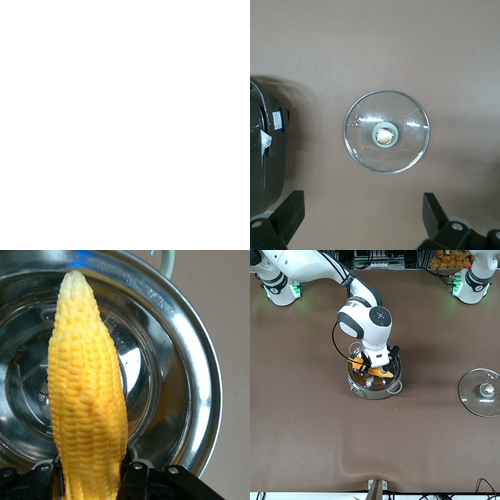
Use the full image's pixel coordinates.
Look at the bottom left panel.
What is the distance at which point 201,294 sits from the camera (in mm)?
274

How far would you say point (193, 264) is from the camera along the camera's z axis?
0.26 metres

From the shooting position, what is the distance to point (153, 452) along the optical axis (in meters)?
0.18

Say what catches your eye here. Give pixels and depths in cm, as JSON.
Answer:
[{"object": "corn", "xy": [87, 390], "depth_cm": 10.9}]

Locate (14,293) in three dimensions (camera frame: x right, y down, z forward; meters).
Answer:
(-0.084, -0.062, 0.146)

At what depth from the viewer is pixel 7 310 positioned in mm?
162

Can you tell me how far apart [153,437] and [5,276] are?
0.17 metres

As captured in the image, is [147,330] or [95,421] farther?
[147,330]

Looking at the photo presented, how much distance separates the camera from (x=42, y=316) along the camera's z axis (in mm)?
188

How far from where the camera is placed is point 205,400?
0.503ft

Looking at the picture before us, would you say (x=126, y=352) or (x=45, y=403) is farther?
(x=45, y=403)

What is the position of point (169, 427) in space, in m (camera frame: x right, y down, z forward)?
(0.038, 0.045, 0.175)

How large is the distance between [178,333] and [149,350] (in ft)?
0.17

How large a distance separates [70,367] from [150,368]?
106 mm

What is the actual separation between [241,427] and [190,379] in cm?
24.4

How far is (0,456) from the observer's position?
0.19 meters

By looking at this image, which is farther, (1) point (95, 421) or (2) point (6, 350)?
(2) point (6, 350)

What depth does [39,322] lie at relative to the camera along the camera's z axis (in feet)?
0.63
